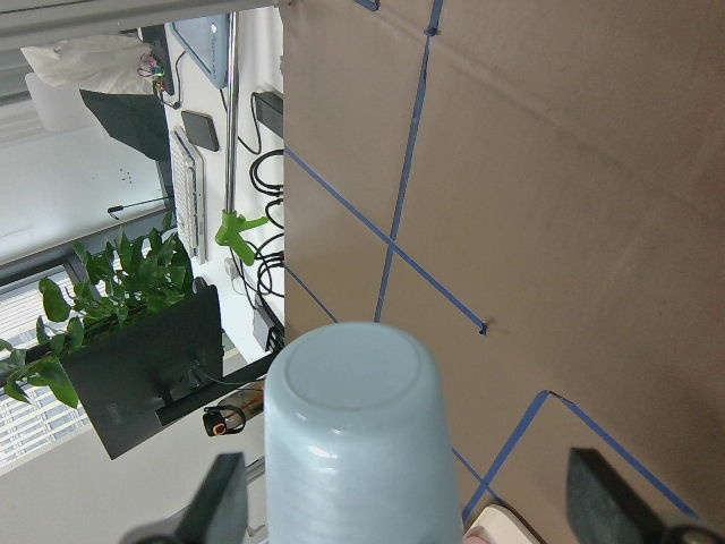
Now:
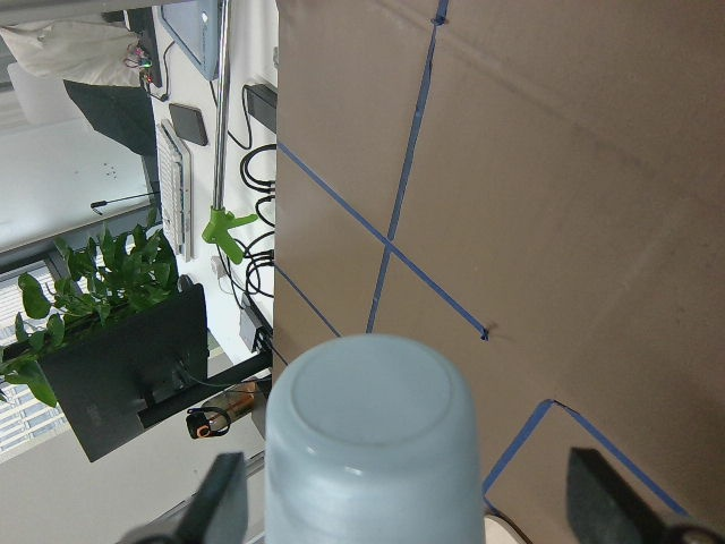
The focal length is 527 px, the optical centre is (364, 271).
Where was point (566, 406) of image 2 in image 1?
[562, 396]
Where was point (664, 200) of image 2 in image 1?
[643, 198]
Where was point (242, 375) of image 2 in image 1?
[257, 374]
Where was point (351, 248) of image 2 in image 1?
[356, 249]
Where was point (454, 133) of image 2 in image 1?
[449, 137]
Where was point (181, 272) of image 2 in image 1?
[196, 274]
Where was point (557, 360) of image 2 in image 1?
[552, 353]
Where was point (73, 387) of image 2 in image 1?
[93, 386]
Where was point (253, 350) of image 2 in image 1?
[266, 350]
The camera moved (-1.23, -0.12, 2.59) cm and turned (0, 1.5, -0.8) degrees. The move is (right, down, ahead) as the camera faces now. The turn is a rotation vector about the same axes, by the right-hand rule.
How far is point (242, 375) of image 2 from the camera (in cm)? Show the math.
Match in image 1: (257, 374)
Lens distortion: small
Without the rotation = (257, 374) rotated by (0, -1.5, 0.8) degrees = (241, 373)
Parallax in y = 373 - 375 = -2 px, too small to triangulate
Depth: about 122.8 cm
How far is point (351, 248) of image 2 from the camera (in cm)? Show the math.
Match in image 1: (356, 249)
Lens distortion: small
Without the rotation = (356, 249) rotated by (0, -1.5, 0.8) degrees = (343, 249)
Parallax in x = 343 - 351 = -8 px, too small to triangulate
Depth: about 68.4 cm
